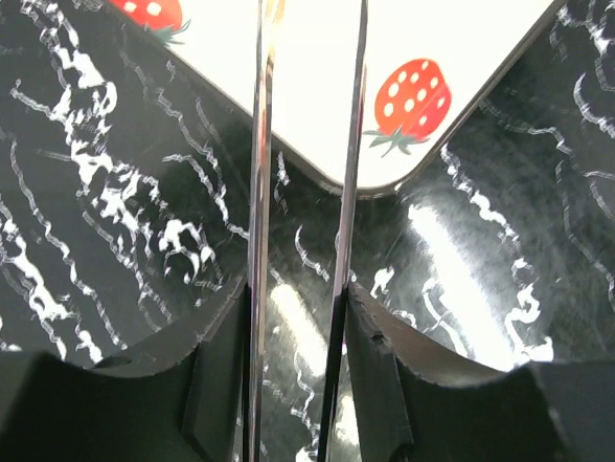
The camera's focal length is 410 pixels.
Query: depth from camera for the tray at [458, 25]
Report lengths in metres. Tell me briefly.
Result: Roughly 0.244 m from the viewpoint.
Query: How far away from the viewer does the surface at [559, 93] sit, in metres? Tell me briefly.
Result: Close to 0.241 m.
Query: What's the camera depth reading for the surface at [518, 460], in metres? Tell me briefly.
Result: Somewhere near 0.041 m.
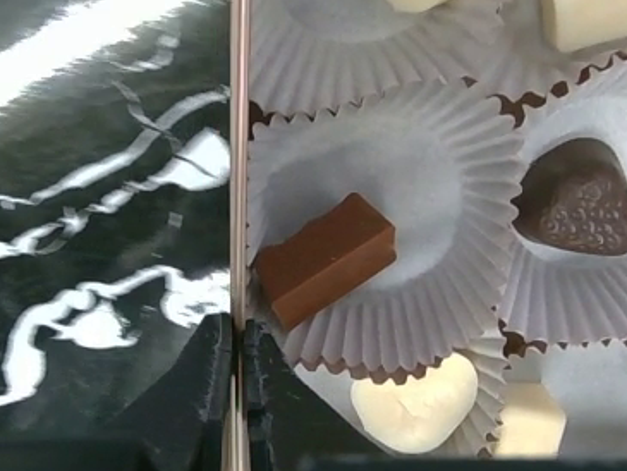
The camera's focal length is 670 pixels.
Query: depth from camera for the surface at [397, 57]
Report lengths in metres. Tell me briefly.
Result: Roughly 0.149 m from the viewpoint.
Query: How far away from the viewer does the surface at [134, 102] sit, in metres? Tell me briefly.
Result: Close to 0.177 m.
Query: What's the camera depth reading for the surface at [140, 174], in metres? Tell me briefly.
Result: Somewhere near 0.183 m.
